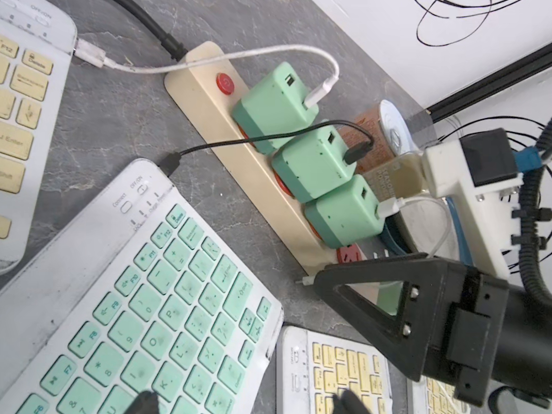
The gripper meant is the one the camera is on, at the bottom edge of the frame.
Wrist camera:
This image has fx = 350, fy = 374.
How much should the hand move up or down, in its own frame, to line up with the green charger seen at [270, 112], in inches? 1.4 up
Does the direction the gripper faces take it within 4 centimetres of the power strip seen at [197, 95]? no
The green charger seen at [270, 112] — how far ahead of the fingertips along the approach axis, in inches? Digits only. 6.4
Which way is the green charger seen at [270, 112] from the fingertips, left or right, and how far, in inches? 0.6 to the right
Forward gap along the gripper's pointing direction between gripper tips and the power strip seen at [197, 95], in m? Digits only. 0.186
